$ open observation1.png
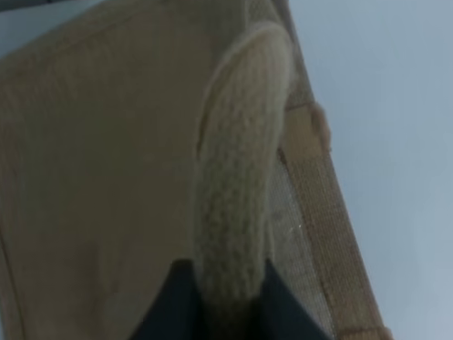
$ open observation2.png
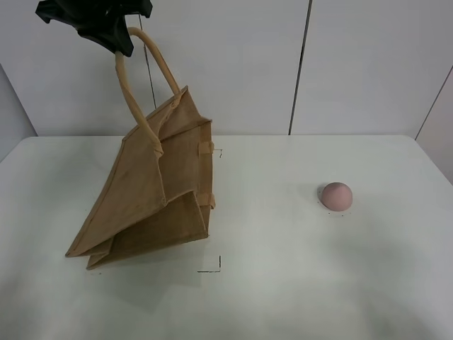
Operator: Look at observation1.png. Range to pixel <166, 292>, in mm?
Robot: Approx. 103 mm.
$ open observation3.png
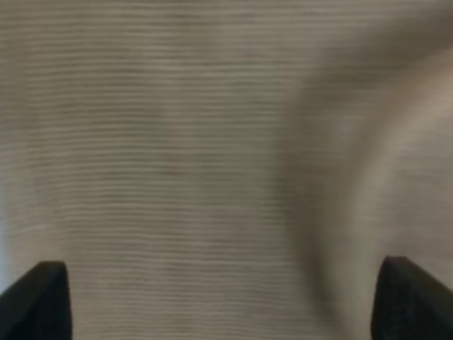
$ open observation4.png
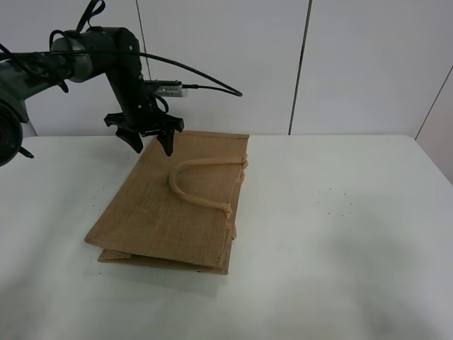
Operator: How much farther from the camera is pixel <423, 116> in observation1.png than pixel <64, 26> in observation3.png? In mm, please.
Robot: 203 mm.
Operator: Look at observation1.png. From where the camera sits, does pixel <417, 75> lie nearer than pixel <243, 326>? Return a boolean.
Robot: False
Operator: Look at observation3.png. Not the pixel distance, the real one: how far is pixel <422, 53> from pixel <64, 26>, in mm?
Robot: Approx. 101 mm.
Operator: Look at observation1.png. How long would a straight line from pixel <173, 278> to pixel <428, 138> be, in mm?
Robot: Approx. 285 mm.
